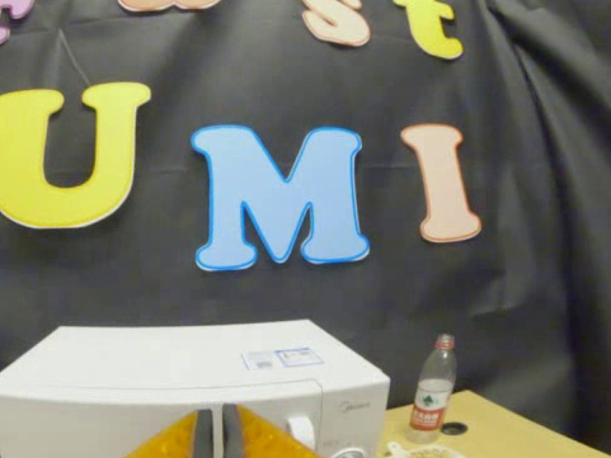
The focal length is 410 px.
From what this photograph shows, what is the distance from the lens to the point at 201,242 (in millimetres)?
763

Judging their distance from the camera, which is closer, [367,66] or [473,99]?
[367,66]

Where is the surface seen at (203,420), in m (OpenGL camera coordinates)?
(-0.034, -0.083, -0.134)

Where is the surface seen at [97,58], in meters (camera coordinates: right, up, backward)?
(-0.430, 0.428, -0.724)

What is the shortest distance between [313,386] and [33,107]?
777 mm

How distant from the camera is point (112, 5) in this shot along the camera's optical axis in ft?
2.456

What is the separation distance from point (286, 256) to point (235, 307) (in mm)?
153

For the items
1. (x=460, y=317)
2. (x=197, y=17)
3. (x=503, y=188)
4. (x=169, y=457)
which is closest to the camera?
(x=169, y=457)

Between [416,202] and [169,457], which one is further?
[416,202]

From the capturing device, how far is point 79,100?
702mm

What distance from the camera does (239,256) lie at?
30.85 inches

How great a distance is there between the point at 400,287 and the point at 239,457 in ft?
2.671

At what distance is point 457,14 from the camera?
43.80 inches

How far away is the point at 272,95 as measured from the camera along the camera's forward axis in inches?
33.37

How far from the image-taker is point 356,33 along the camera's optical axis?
94.8 cm

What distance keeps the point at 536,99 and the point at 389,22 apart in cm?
57.8

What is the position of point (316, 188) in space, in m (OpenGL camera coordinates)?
(0.026, 0.096, -0.853)

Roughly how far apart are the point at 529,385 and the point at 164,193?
1108 millimetres

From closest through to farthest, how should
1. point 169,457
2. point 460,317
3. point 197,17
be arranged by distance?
1. point 169,457
2. point 197,17
3. point 460,317

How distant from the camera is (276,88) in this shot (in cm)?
85.3

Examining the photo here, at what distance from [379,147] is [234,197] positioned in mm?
368

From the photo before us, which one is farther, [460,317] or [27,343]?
[460,317]

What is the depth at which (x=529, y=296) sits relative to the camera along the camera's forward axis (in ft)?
3.233
